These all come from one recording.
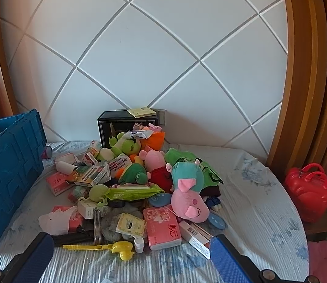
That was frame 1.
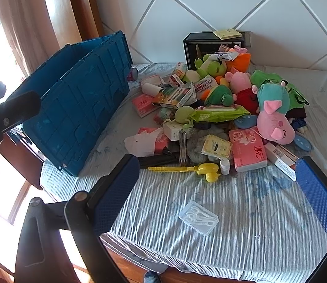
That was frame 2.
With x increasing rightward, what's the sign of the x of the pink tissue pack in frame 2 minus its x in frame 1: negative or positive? Positive.
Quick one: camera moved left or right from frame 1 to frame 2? Left.
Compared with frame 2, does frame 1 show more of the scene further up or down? Up.
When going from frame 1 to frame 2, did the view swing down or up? Down.
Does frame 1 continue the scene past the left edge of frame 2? No.
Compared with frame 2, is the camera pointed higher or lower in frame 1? Higher.
